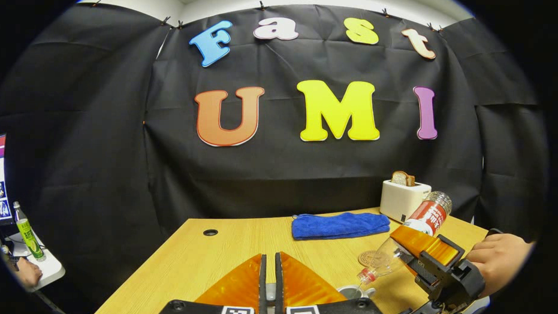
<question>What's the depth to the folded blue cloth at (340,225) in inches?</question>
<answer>22.1 in</answer>
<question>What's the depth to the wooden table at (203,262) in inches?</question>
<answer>15.2 in</answer>
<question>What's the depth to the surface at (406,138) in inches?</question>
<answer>27.9 in</answer>
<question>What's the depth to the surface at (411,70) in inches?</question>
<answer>29.2 in</answer>
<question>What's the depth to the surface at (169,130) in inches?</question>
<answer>29.2 in</answer>
